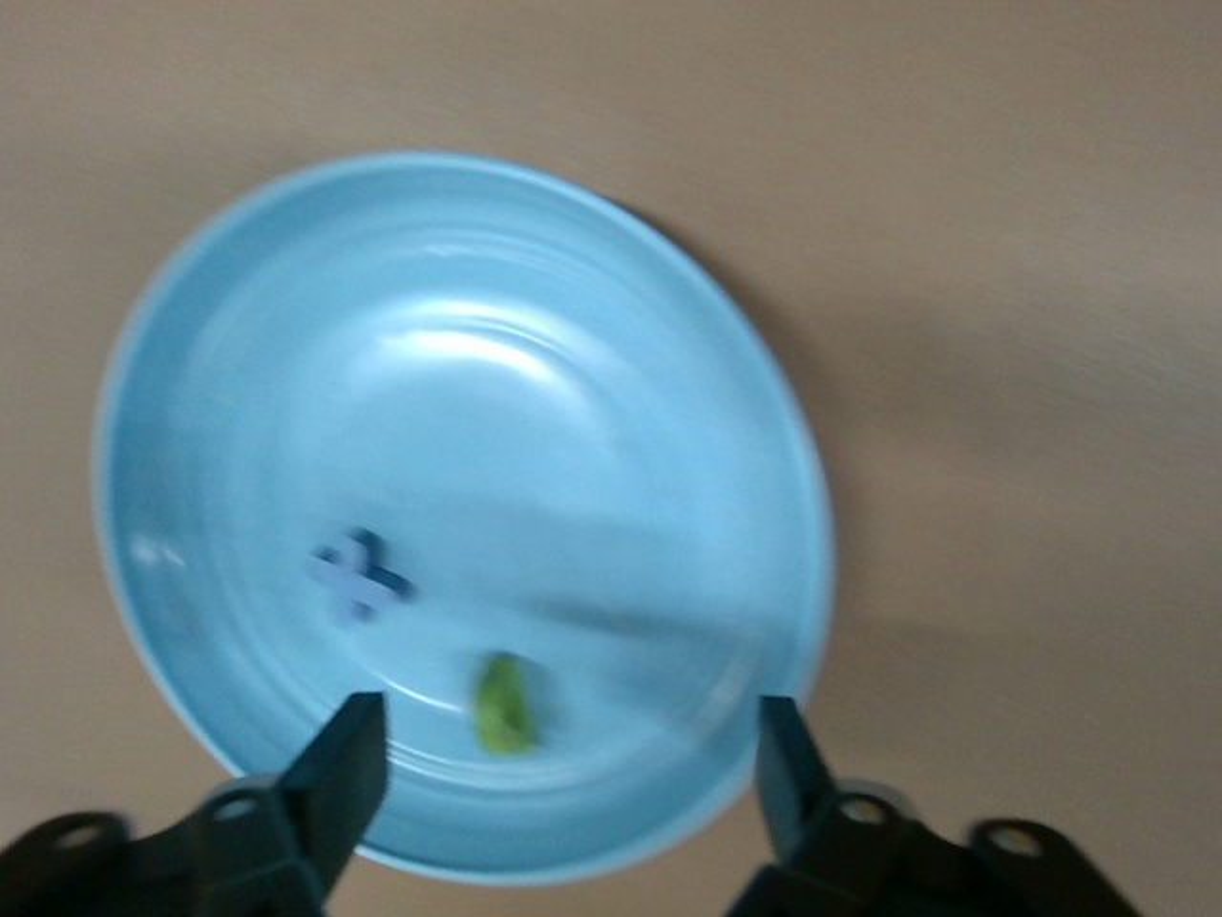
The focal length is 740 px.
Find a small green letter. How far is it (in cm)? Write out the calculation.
Location: (508, 703)
Edges: (485, 664), (513, 753)
Span in pixels = √((513 - 485)² + (753 - 664)²) = 93 px
Actual span ≈ 2.7 cm
Depth = focal length · actual span / span in pixels = 740 · 2.7 / 93 = 21.5 cm
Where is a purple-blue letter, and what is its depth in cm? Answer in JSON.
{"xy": [359, 574], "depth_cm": 21.4}
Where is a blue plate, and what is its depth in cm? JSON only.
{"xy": [459, 383], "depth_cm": 20.2}
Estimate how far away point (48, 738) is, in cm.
26.6
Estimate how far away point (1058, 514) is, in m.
0.188
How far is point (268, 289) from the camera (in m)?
0.195
